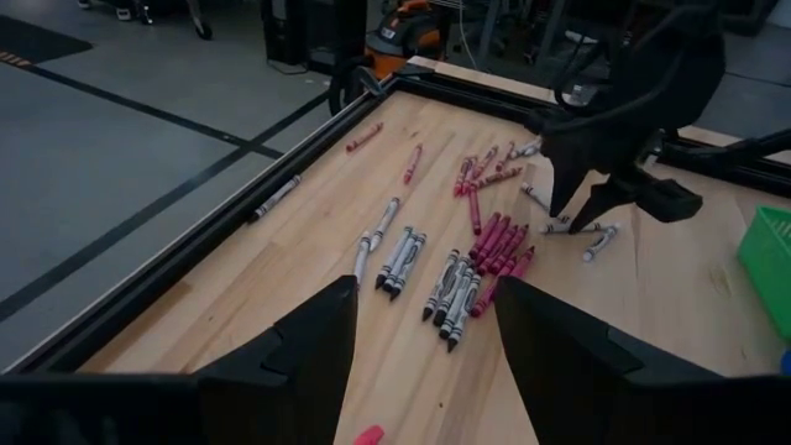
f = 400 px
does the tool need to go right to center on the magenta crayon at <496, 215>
yes
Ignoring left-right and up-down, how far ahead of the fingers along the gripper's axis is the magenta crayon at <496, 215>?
328 mm
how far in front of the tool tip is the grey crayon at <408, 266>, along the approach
248 mm
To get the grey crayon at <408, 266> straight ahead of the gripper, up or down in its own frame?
down
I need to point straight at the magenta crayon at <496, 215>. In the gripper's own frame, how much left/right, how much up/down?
right: 98 mm, then down: 86 mm
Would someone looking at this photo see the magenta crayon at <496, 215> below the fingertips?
no
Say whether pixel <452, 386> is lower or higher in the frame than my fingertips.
lower
